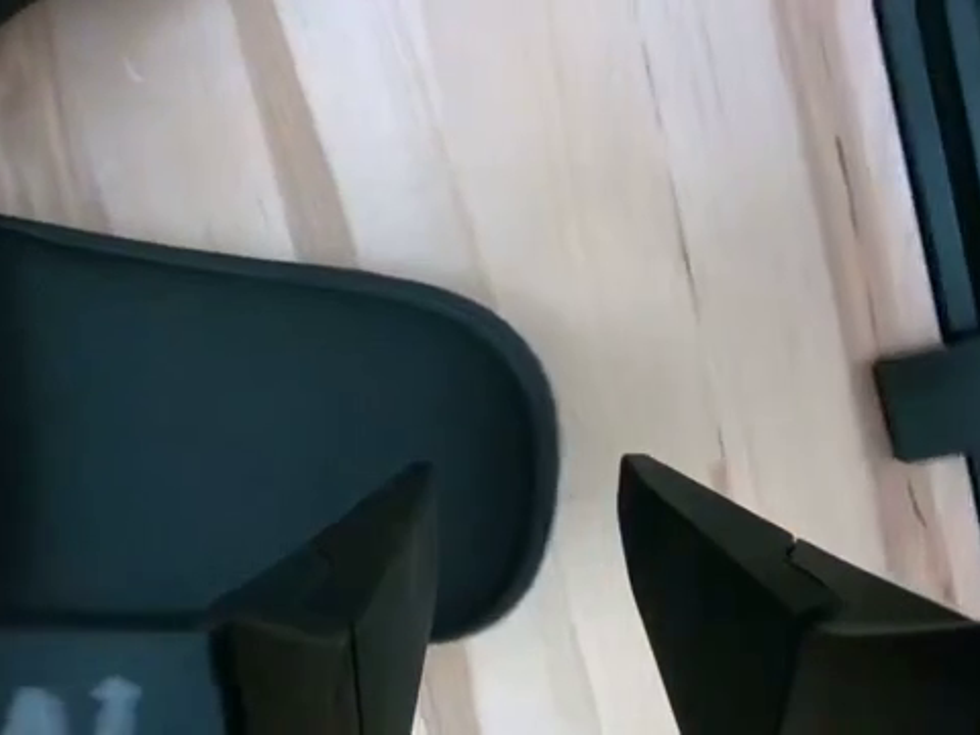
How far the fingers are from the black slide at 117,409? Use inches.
Looks like 4.7 inches.

